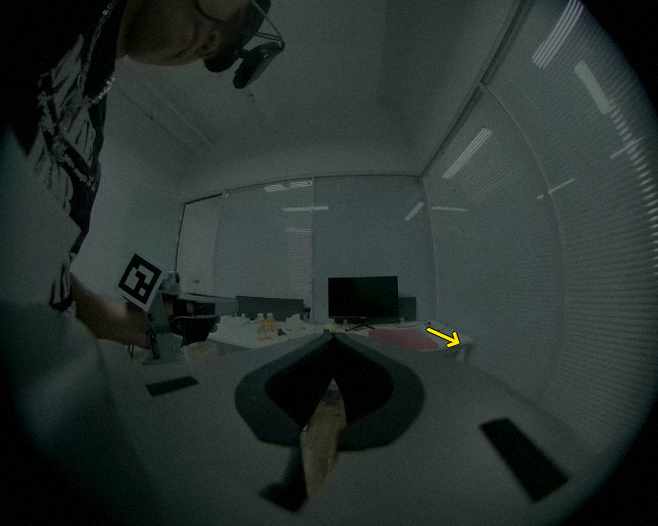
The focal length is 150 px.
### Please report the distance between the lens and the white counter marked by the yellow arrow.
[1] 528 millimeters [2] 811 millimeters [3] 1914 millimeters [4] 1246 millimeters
2

